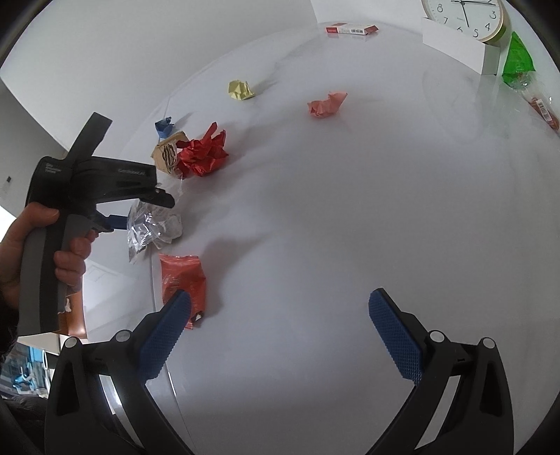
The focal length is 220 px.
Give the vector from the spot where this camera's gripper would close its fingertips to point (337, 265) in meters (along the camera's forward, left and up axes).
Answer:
(0.038, -0.045, 0.009)

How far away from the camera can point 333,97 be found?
8.82 inches

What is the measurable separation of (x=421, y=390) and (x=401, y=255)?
0.13m

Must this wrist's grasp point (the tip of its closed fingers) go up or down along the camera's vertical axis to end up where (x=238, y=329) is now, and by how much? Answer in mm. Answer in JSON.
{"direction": "down", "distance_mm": 48}

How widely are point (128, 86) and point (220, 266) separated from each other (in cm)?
102.0

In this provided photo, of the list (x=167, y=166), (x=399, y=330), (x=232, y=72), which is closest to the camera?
(x=399, y=330)

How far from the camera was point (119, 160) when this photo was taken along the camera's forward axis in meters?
0.14

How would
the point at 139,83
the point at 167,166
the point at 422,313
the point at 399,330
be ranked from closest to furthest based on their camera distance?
the point at 399,330 → the point at 422,313 → the point at 167,166 → the point at 139,83

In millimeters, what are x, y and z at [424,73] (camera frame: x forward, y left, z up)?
(241, -261, 281)

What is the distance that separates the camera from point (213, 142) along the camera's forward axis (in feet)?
0.79

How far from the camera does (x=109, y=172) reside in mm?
135

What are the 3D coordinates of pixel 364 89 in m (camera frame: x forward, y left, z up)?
(0.253, -0.127, 0.210)

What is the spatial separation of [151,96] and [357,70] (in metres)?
0.92

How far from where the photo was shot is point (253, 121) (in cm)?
28.9

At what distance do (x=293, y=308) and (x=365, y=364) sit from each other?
2.87 inches

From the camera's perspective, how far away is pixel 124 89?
0.63 metres

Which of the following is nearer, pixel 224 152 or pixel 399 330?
pixel 399 330

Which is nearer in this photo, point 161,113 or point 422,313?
point 422,313

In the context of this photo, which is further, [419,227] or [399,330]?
[419,227]

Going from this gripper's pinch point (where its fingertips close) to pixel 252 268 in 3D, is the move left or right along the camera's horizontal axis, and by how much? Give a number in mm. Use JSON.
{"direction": "left", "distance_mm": 25}

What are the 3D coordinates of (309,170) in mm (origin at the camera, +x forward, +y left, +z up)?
(216, -31, 62)

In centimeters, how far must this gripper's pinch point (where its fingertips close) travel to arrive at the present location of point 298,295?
4.3

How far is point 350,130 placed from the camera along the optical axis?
0.737ft

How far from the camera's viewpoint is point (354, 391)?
0.394ft

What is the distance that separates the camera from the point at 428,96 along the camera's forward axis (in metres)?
0.21

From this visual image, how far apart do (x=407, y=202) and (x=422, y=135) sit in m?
0.10

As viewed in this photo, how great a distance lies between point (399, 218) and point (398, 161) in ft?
0.22
